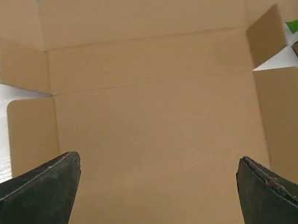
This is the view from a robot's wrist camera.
how far in front of the tool tip is the paper box at 154,73, along the approach
0.195 m

Should the end effector go left or right so it's aligned with the paper box at 154,73?
left

